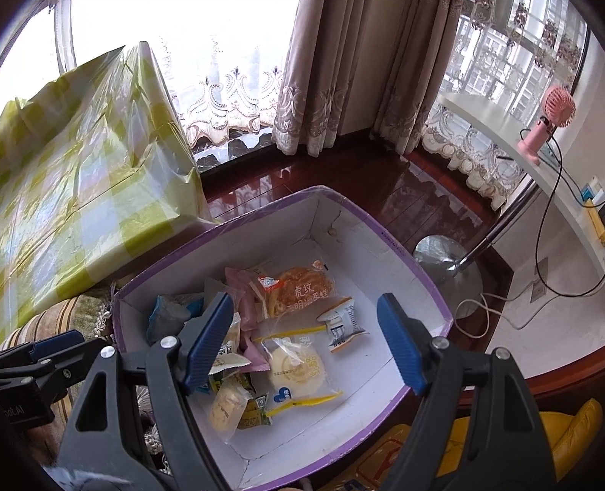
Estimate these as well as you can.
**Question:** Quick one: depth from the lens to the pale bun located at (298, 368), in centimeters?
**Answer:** Somewhere near 24.5 centimeters.

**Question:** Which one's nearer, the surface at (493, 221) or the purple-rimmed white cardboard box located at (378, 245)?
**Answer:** The purple-rimmed white cardboard box located at (378, 245), it seems.

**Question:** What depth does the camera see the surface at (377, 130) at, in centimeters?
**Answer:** It's about 141.0 centimeters away.

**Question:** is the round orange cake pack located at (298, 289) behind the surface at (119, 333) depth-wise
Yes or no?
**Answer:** Yes.

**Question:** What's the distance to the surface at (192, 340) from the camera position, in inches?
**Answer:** Depth: 3.0 inches.

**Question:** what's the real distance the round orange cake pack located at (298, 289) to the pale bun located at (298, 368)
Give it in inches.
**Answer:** Looks like 3.8 inches.

